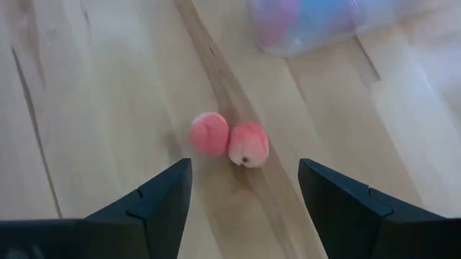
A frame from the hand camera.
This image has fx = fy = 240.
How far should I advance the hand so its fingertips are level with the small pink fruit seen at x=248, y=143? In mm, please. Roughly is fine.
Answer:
27mm
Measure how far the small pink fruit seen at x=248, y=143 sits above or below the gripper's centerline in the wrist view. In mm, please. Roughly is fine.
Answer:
1mm up
